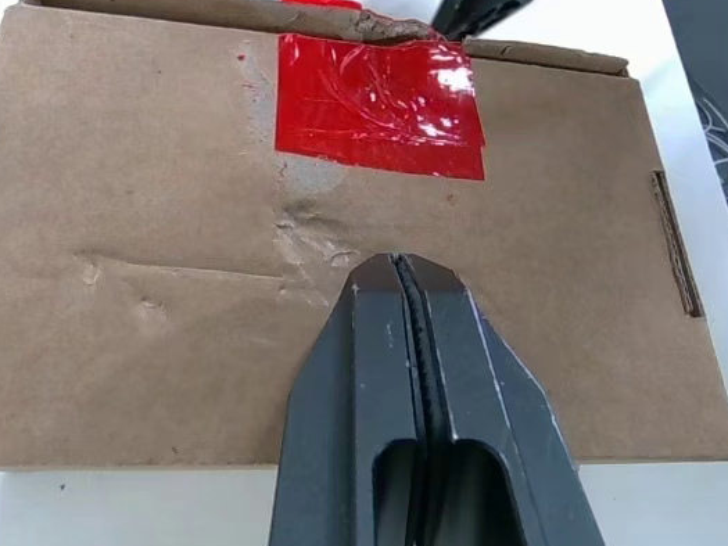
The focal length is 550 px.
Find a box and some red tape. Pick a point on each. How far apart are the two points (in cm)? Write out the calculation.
Box: at (332, 263), depth ≈ 10.5 cm
Red tape: at (379, 110), depth ≈ 12.3 cm
Offset across the image ≈ 3.5 cm
Depth offset = 12.3 − 10.5 = 1.8 cm
Straight-line distance = √(offset across the image² + depth offset²) = √(3.5² + 1.8²) = 3.9 cm
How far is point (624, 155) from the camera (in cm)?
13.0
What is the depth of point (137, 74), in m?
0.112
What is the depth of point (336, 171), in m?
0.114
